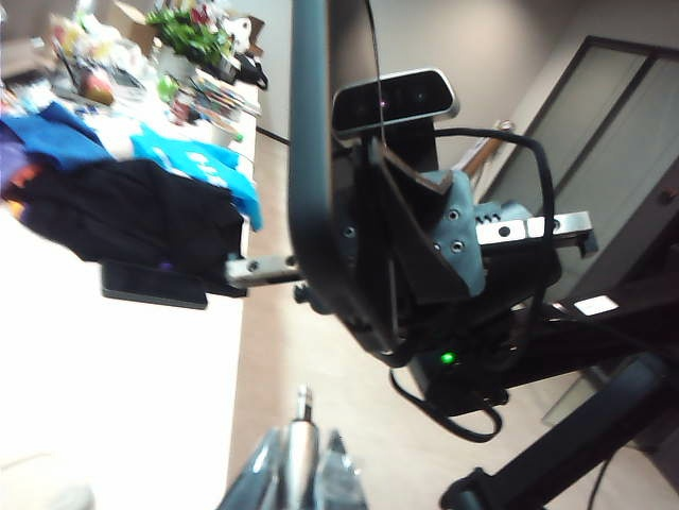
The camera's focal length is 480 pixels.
> Which side, left or right, should the arm veer to deliberately nudge the black phone?
A: right
B: left
B
> Sorting detections by x descending, would the black phone come after or before an object sitting exactly at the image centre?
A: after
B: before
A
